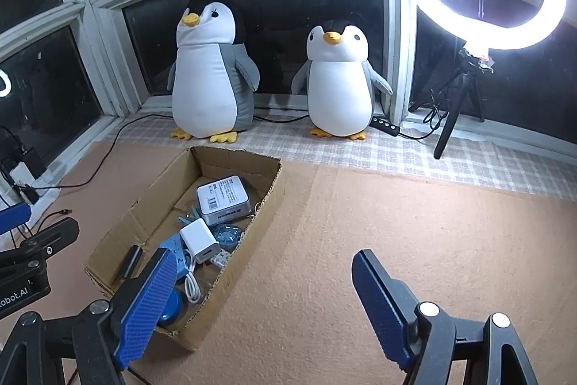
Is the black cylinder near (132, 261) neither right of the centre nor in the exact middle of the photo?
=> yes
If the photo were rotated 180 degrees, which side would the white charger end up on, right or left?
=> right
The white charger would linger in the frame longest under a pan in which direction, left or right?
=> left
